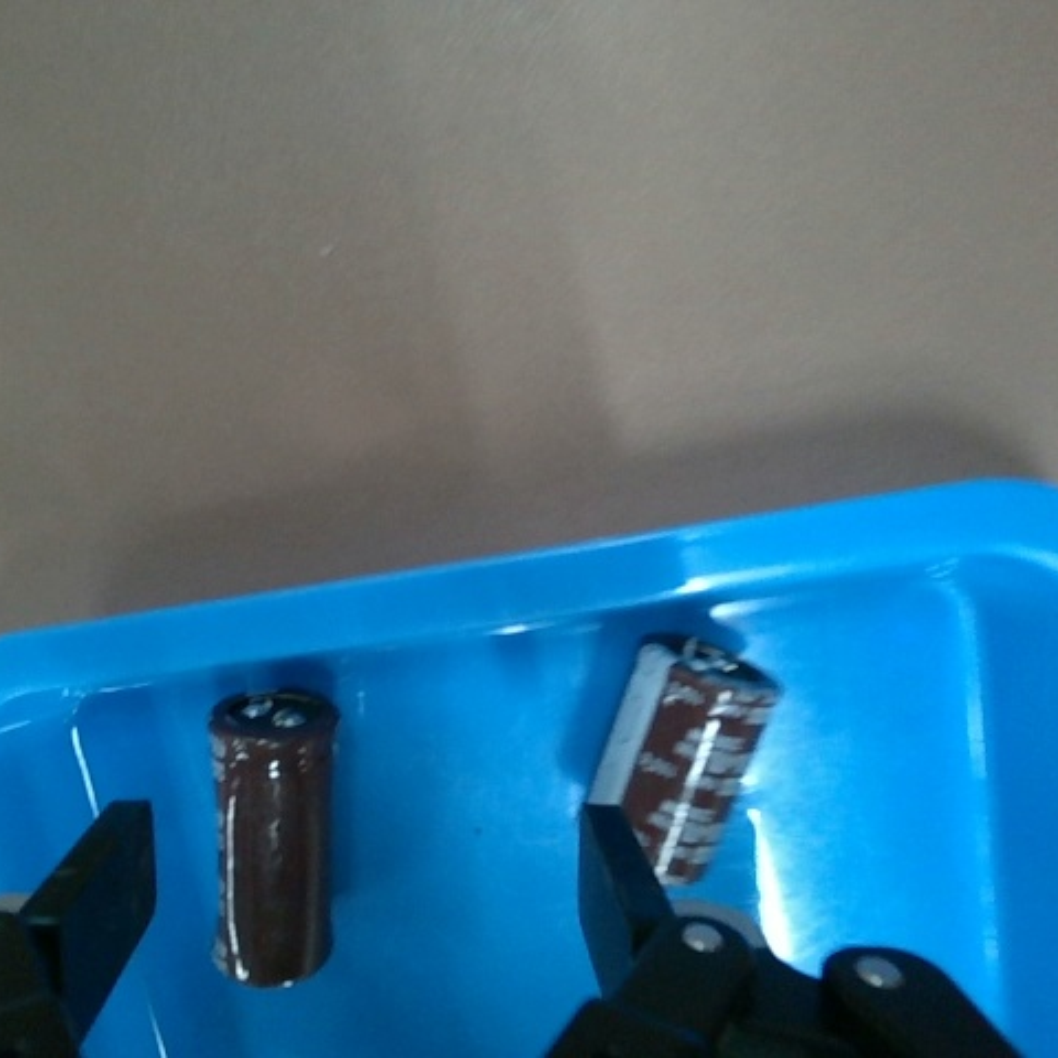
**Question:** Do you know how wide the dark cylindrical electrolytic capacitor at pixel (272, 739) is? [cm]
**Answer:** 2.4

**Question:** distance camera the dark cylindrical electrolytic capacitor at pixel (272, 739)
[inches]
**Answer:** 7.1

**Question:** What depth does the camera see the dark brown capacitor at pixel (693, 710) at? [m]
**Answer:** 0.168

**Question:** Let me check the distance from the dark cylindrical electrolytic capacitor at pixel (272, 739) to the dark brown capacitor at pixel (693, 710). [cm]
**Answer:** 8.7

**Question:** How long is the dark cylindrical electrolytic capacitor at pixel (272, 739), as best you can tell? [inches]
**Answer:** 2.6

